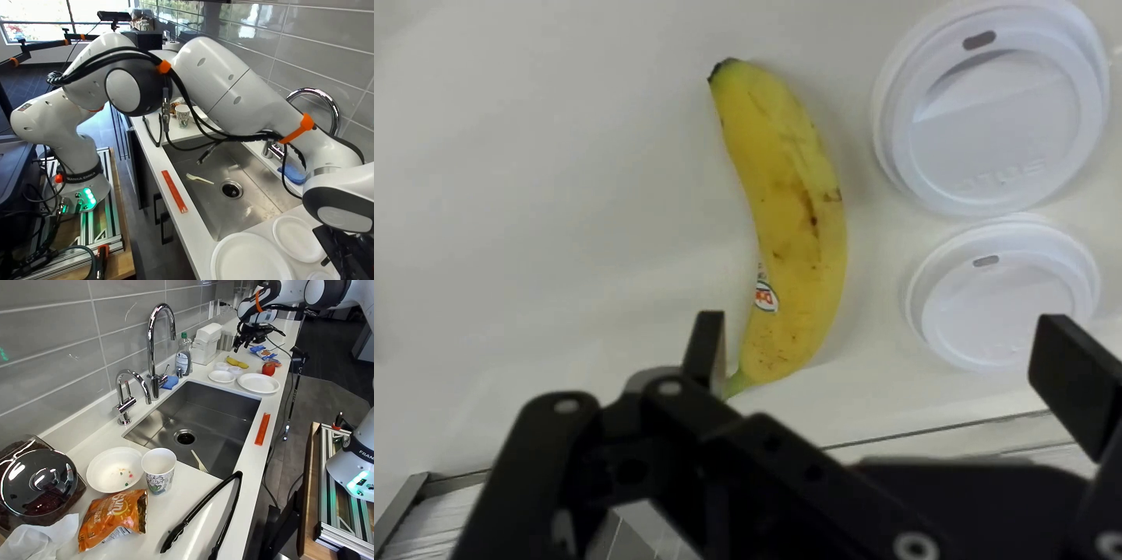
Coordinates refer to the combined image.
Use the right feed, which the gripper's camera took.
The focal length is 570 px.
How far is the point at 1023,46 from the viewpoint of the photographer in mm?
200

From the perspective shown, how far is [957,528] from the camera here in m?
0.08

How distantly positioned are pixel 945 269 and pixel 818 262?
0.06 metres

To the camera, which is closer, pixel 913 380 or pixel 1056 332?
pixel 1056 332

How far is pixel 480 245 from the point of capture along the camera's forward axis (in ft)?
0.99

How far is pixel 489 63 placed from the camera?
246 mm

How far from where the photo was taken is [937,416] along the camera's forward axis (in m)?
0.33

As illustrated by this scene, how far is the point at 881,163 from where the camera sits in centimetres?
24.2

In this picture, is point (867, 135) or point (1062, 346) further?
point (867, 135)

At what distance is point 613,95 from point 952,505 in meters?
0.21

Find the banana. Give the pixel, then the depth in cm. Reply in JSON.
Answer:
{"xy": [793, 232], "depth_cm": 24.2}

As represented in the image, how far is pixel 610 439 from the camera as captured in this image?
0.362ft

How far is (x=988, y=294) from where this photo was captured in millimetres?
262

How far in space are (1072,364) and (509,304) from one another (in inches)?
11.15

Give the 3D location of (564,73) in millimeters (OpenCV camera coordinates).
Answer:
(-76, -87, 243)

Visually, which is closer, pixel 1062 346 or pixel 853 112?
pixel 1062 346

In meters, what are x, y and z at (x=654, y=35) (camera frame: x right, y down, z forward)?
(-0.037, -0.098, 0.229)

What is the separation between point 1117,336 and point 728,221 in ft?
0.66
